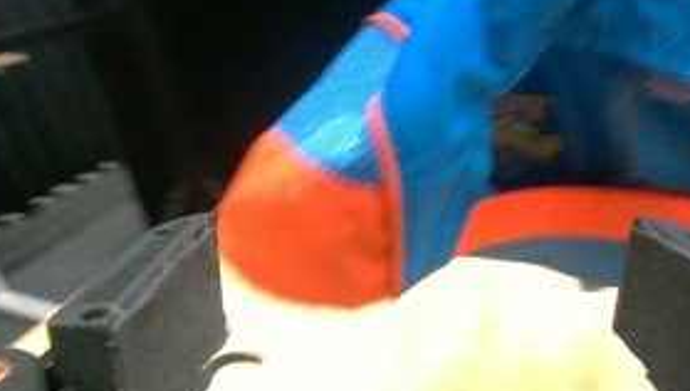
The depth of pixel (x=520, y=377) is 40.3 cm.
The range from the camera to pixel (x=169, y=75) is 146.4 cm.
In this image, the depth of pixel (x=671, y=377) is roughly 8.6 cm.
